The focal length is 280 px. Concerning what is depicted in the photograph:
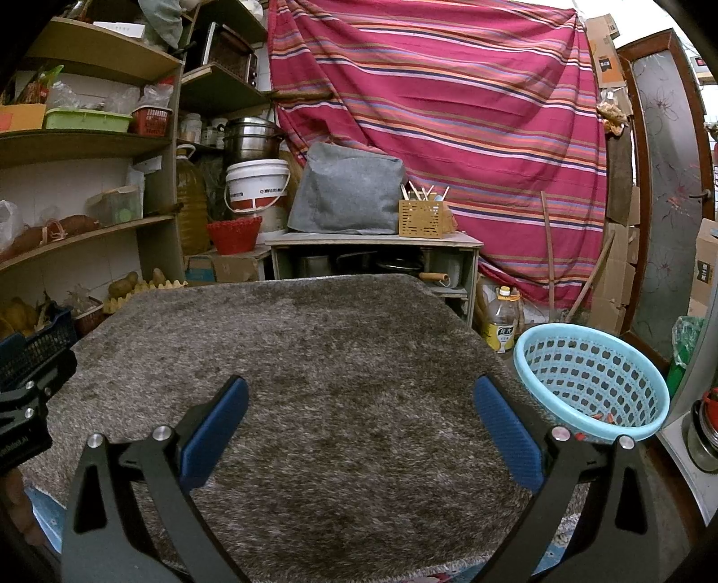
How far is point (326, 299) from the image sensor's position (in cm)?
52.8

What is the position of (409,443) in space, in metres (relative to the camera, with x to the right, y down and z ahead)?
(0.040, 0.122, 0.201)

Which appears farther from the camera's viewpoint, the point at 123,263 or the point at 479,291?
the point at 479,291

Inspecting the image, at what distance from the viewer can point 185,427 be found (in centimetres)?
6.8

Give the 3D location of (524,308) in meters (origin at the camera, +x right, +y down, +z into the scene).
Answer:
(0.912, 0.078, 1.339)

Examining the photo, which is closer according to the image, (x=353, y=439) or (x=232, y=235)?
(x=353, y=439)

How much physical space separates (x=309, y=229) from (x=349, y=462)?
1062 mm

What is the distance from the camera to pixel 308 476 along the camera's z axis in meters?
0.169

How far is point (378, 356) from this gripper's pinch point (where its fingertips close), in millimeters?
209

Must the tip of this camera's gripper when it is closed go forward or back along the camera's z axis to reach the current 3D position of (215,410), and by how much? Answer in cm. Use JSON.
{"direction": "back", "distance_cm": 4.8}

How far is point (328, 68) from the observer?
1029mm

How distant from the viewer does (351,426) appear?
8.81 inches

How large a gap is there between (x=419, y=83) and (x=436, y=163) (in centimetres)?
42.6

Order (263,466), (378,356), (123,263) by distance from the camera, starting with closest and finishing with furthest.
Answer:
(263,466)
(378,356)
(123,263)

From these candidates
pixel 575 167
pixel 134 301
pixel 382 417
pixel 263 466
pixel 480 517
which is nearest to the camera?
pixel 480 517

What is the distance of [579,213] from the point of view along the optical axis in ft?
3.748

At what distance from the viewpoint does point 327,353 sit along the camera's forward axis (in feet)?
1.135

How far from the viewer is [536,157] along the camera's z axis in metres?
1.085

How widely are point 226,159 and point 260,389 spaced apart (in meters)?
1.203

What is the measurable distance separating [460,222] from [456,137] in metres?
0.429

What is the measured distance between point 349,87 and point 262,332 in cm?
125.6

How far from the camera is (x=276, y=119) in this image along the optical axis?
3.952 feet

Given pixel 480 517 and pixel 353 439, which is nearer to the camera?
pixel 480 517

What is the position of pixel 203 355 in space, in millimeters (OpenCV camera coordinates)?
(-219, 86, 335)

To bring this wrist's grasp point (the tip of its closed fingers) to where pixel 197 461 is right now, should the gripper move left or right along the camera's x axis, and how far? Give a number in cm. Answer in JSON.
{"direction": "left", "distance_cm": 5.0}

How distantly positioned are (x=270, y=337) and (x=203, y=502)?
0.273m

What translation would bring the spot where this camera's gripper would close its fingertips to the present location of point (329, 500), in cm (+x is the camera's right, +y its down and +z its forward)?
(-2.2, 10.4, 2.0)
